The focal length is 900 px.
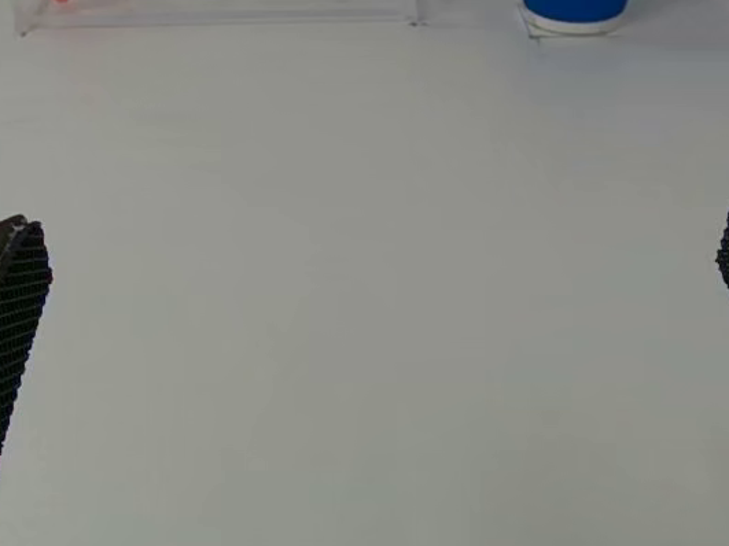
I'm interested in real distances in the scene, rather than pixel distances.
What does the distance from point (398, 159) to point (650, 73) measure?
16.2 centimetres

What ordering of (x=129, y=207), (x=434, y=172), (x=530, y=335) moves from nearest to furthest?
(x=530, y=335), (x=129, y=207), (x=434, y=172)

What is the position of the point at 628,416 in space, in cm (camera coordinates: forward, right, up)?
(29.1, 8.4, -4.6)

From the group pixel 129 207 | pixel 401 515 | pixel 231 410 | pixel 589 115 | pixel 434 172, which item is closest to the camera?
pixel 401 515

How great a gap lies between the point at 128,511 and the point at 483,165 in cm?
22.7

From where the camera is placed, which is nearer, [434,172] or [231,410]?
[231,410]

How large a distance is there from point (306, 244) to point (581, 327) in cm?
11.1

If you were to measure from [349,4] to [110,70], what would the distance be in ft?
0.489

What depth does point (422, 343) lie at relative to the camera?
31.5 cm

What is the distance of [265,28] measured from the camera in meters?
0.520

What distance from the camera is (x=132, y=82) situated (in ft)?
1.531

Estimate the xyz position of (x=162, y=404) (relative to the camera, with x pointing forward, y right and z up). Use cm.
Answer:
(29.0, -6.7, -4.3)

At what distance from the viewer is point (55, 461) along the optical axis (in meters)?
0.270

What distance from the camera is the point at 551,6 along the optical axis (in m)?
0.503

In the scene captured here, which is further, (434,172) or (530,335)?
(434,172)

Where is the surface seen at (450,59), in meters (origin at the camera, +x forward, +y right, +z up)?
(0.489, 0.046, 0.116)

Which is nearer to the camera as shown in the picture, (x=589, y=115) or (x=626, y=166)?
(x=626, y=166)

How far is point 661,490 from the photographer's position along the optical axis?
10.52 inches

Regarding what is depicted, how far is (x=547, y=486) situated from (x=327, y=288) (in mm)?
113

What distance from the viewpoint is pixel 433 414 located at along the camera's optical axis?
28.9 centimetres

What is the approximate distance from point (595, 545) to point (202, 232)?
0.196 meters

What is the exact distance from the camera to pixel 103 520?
0.254 m

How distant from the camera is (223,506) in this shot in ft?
0.849
